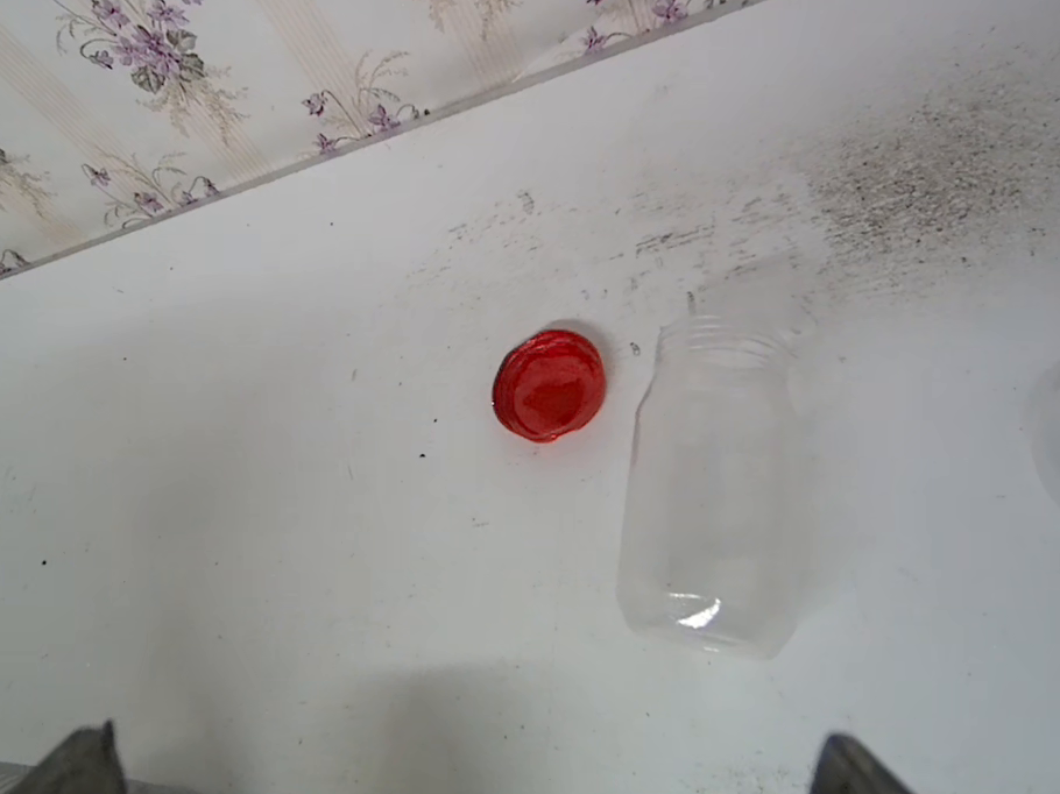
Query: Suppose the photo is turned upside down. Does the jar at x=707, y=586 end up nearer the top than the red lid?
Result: yes
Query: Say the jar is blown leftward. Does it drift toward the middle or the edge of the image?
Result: the middle
